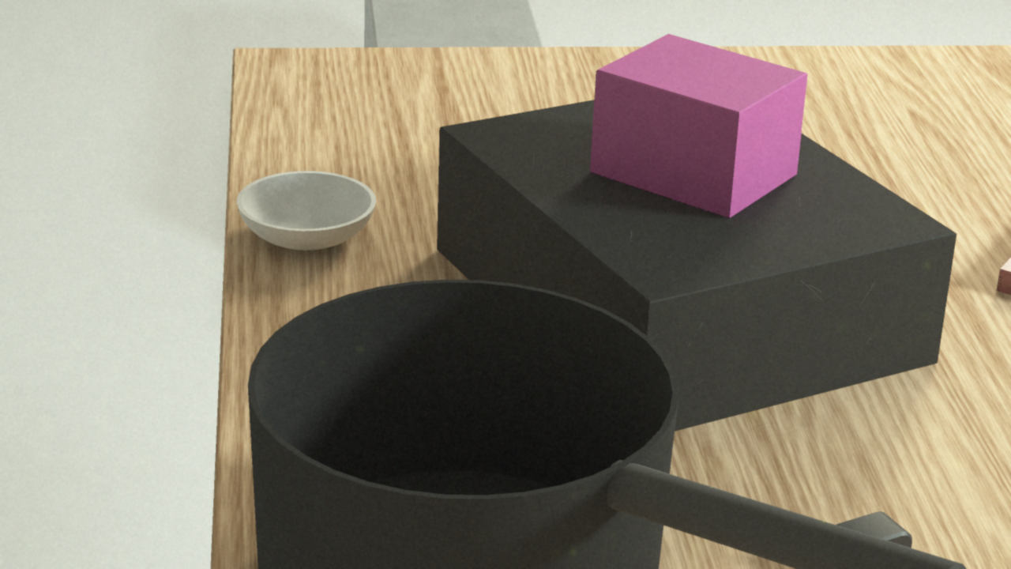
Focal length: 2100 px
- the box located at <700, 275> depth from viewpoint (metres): 1.14
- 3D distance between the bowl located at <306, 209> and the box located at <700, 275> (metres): 0.34
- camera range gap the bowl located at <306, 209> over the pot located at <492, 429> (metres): 0.28
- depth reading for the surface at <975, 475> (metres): 1.13
